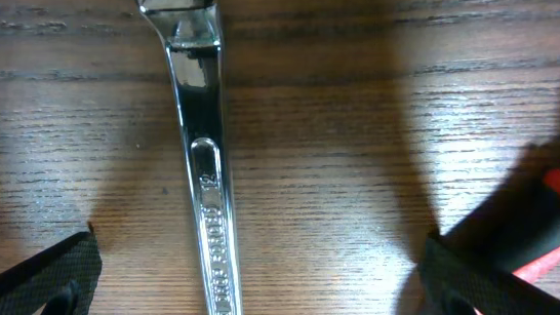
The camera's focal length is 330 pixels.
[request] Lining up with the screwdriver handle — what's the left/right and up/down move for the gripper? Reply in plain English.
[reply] Move 69 mm to the right and 16 mm up to align with the screwdriver handle.
